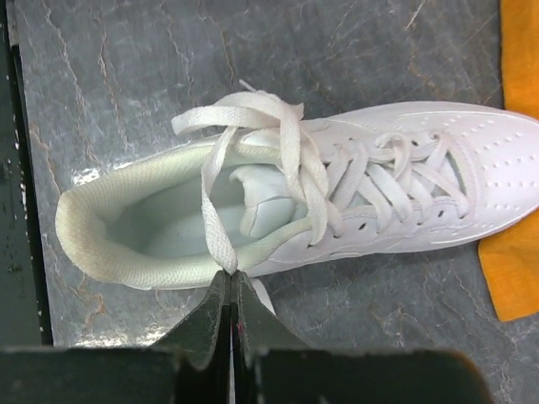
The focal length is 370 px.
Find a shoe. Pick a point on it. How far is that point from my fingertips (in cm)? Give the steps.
Where the fingertips would meet: pixel (232, 281), depth ≈ 14.9 cm
Shoe: pixel (411, 176), depth ≈ 18.2 cm
Ahead = object depth − fingertip depth = 18.2 − 14.9 = 3.3 cm
Right of the fingertips ≈ 8.8 cm
Down from the fingertips ≈ -4.7 cm
Total distance = √(ahead² + right² + down²) = √(3.3² + 8.8² + (-4.7)²) = 10.5 cm
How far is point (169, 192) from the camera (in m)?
0.213
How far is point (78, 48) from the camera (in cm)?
28.4
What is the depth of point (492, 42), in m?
0.264
